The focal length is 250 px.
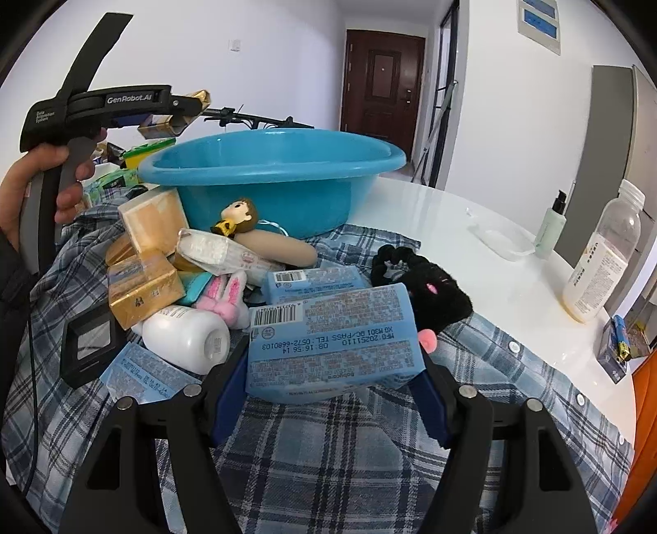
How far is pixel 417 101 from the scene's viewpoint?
303.2 cm

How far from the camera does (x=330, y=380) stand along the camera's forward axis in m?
0.087

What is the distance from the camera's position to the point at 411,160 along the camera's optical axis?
11.821ft

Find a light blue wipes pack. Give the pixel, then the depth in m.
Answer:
(333, 345), 0.095 m

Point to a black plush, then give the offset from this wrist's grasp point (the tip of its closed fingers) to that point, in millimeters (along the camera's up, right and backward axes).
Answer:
(423, 288), offset (28, 61, -27)

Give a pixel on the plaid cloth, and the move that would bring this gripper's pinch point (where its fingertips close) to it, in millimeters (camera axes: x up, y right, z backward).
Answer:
(329, 464), offset (-62, 0, 25)

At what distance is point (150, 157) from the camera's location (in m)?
0.245

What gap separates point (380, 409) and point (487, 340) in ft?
0.326

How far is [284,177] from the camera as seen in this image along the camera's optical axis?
6.63 inches

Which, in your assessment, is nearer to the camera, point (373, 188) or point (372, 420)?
point (372, 420)

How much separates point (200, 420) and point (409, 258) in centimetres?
19.3

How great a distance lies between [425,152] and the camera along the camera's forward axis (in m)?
2.752

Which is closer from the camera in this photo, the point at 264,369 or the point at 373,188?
the point at 264,369

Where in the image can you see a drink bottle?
(604,263)

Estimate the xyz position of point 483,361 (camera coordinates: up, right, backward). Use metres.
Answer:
(-0.062, 0.111, -0.147)

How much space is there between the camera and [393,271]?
0.214 m

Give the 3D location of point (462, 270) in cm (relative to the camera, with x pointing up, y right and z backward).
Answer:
(0.5, 15.5, -26.0)

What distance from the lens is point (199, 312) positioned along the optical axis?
0.135 m

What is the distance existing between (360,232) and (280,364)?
0.752 feet

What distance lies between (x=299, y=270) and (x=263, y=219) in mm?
61

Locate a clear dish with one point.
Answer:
(499, 242)

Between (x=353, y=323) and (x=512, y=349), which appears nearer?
(x=353, y=323)

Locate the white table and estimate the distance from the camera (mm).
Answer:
(472, 206), 436 mm
